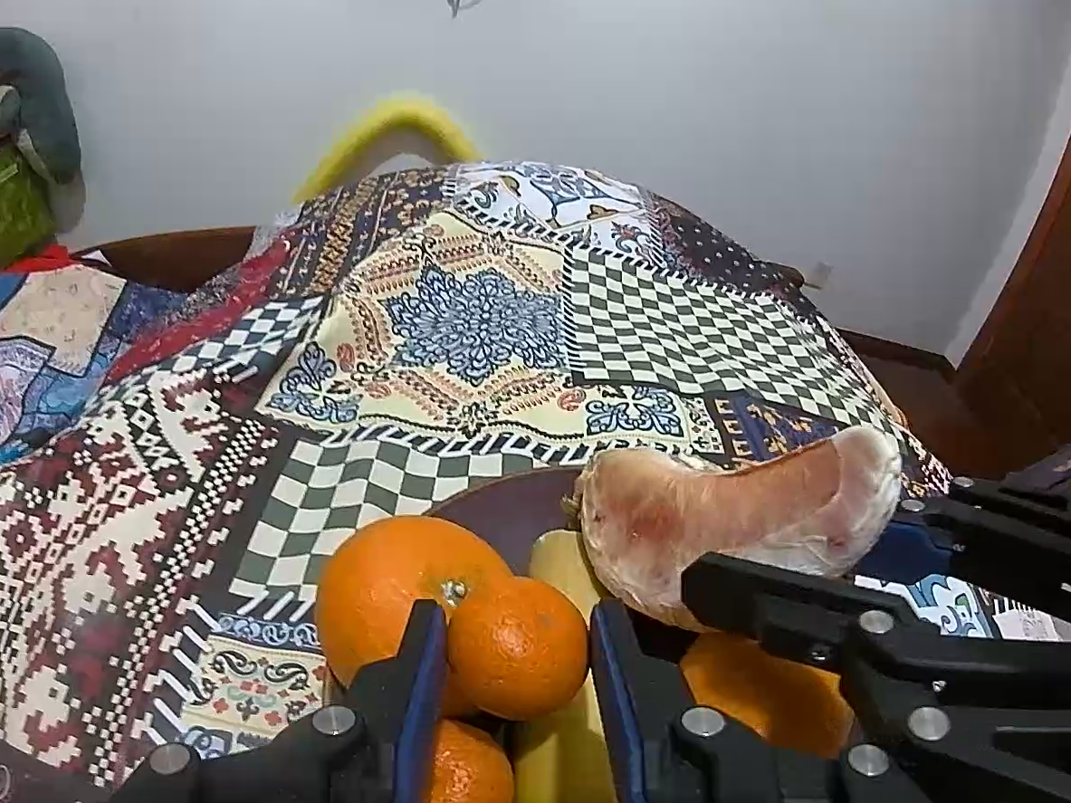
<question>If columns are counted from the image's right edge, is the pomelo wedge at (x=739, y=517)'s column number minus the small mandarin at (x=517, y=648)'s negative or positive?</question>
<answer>negative</answer>
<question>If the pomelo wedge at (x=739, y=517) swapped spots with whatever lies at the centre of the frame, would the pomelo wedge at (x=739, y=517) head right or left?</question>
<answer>left</answer>
